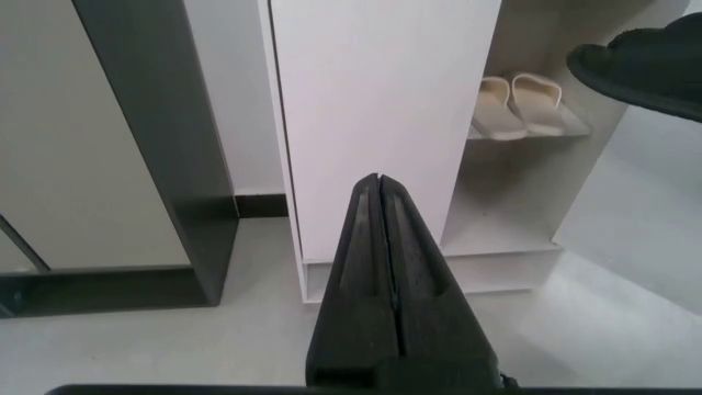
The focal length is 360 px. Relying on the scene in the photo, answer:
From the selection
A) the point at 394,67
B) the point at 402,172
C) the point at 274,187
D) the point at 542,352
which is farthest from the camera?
the point at 274,187

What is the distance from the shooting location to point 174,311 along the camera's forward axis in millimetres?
668

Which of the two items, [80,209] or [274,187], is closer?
[80,209]

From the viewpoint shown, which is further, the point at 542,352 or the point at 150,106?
the point at 542,352

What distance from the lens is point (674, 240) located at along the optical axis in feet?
1.651

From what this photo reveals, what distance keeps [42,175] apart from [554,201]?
0.778m

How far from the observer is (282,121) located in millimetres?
421

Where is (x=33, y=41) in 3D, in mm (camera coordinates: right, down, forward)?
(-312, -160, 354)

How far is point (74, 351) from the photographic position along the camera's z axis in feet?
2.019

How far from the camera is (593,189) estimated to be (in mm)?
543

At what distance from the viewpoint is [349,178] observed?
0.491 m

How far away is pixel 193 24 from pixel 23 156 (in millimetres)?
316

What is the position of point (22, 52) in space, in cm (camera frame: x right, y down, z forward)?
(-32.8, -15.2, 36.0)

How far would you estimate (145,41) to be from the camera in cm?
44.8

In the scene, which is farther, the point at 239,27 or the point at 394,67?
the point at 239,27

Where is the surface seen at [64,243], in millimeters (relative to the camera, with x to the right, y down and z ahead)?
(-428, 60, 537)

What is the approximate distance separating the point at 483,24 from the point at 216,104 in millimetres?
501

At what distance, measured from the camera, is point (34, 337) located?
2.068ft

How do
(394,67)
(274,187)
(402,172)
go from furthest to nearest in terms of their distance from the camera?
(274,187), (402,172), (394,67)

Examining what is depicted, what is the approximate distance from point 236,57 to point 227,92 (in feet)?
0.231

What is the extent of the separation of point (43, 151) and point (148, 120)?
0.127 m

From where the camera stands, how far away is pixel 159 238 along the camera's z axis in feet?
1.795

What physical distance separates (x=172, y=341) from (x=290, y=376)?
221 mm
